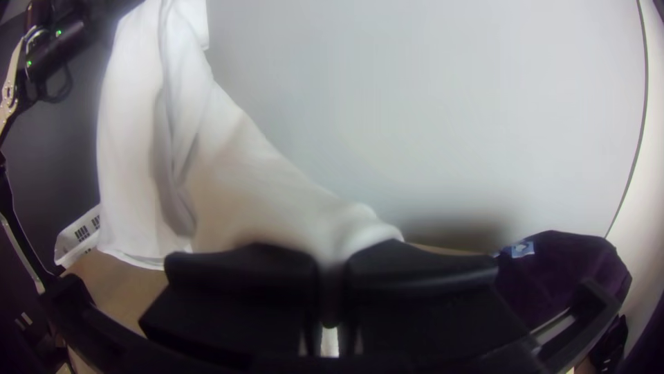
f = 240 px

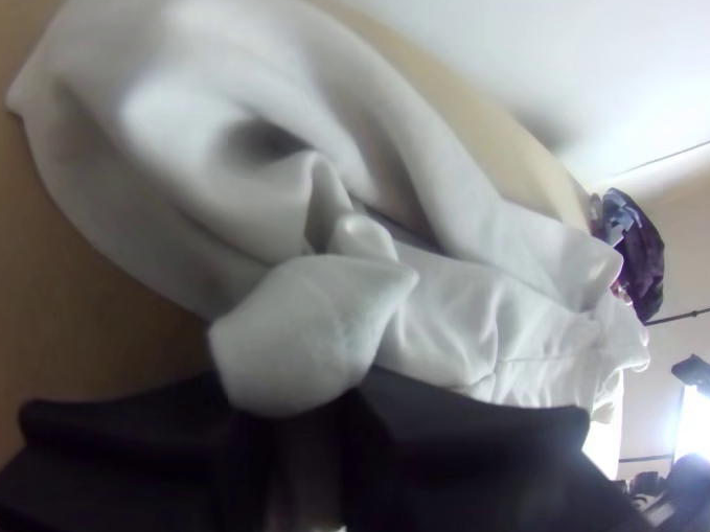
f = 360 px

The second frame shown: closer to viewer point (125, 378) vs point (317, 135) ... Point (125, 378)
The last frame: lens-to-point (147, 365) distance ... 8.7 cm
